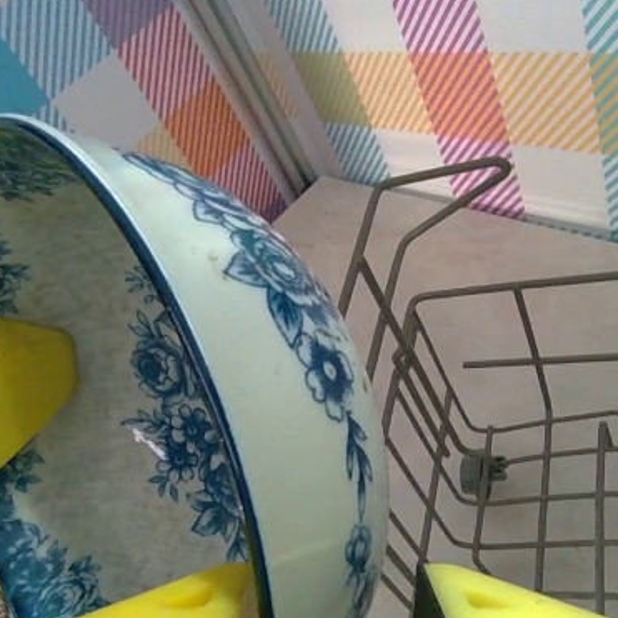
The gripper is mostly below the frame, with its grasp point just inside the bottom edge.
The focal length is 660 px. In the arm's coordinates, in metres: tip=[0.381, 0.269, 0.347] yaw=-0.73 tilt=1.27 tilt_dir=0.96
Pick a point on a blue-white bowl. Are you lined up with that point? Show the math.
Blue-white bowl: pixel (207, 307)
Spot straight below the gripper: (340, 597)
Offset right in the picture ≈ 0.002 m
Offset up in the picture ≈ 0.015 m
Picture right, in the arm's axes = (cos(yaw), sin(yaw)) = (cos(-0.73), sin(-0.73)) = (0.745, -0.667)
Picture up, in the arm's axes = (-sin(yaw), cos(yaw)) = (0.667, 0.745)
Move = offset right × picture right + offset up × picture up = 0.002 × (0.745, -0.667) + 0.015 × (0.667, 0.745) = (0.011, 0.010) m
Target = tip + move = (0.381, 0.269) + (0.011, 0.010) = (0.392, 0.279) m
Distance to move = √(0.011² + 0.010²) = 0.015 m
Lined up (within 0.02 m)? 0.015 < 0.02, so yes
